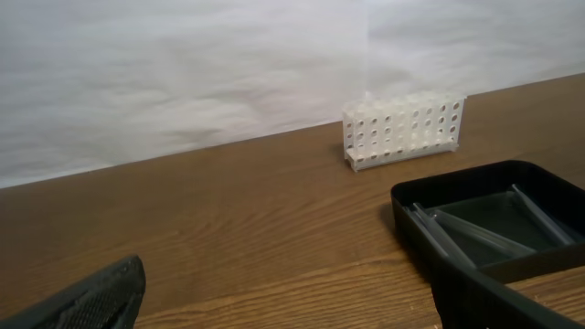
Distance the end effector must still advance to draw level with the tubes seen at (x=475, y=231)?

20.3 centimetres

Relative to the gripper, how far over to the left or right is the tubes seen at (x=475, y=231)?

19.9 centimetres right

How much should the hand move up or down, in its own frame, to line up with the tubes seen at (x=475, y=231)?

13.9 centimetres down

